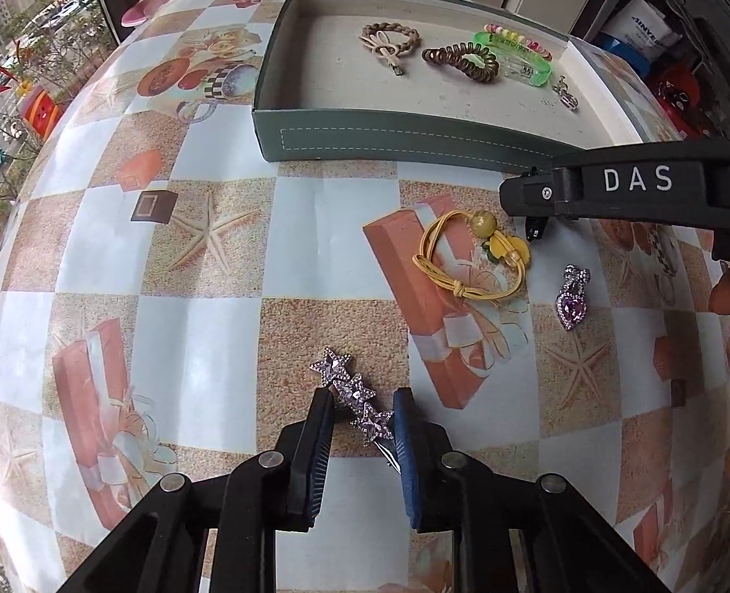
<question>camera to the spot at <131, 149> distance pls
[centimetres] Leave out the unit.</question>
<answer>15.1</answer>
<question>The spot at <352, 589> or the spot at <262, 53>: which one is nearer the camera?</question>
<answer>spot at <352, 589></answer>
<question>Between the spot at <95, 403> and the spot at <262, 53>, what's the distance? [centimetres] Leave out the unit.</question>
<answer>26.2</answer>
<question>Which is the more distant of the spot at <402, 134> and the spot at <390, 549>?</question>
<answer>spot at <402, 134></answer>
<question>26 centimetres: is the spot at <95, 403> farther than that from the camera? Answer yes or no.</question>
<answer>No.</answer>
